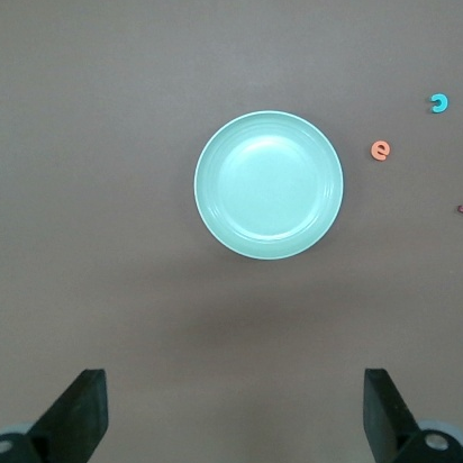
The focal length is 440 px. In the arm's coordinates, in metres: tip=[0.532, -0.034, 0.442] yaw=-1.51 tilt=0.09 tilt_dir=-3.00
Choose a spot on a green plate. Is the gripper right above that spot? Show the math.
Green plate: at (269, 174)
Where the gripper would land: (254, 203)
Gap right in the picture ≈ 0.020 m
Gap up in the picture ≈ 0.039 m
Picture right, in the arm's axes = (cos(yaw), sin(yaw)) = (cos(-1.51), sin(-1.51)) = (0.061, -0.998)
Picture up, in the arm's axes = (-sin(yaw), cos(yaw)) = (0.998, 0.061)
Move = gap right × picture right + gap up × picture up = 0.020 × (0.061, -0.998) + 0.039 × (0.998, 0.061) = (0.040, -0.018) m
Target = tip + move = (0.532, -0.034) + (0.040, -0.018) = (0.572, -0.052) m
Distance to move = √(0.040² + (-0.018)²) = 0.044 m
Lined up (within 0.02 m)? 0.044 ≥ 0.02, so no
